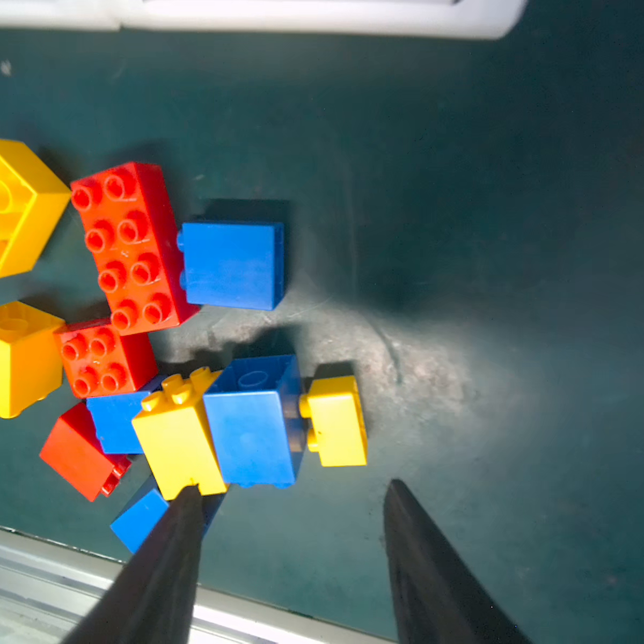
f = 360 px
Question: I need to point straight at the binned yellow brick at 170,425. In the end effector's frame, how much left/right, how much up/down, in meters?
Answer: 0.046 meters to the left / 0.024 meters down

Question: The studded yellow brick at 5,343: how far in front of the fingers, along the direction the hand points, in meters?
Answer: 0.076 meters

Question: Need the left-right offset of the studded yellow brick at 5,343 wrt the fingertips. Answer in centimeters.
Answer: 12.4 centimeters to the left

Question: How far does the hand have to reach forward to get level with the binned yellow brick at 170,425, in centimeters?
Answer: 5.1 centimeters

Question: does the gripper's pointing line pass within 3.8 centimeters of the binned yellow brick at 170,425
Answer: No

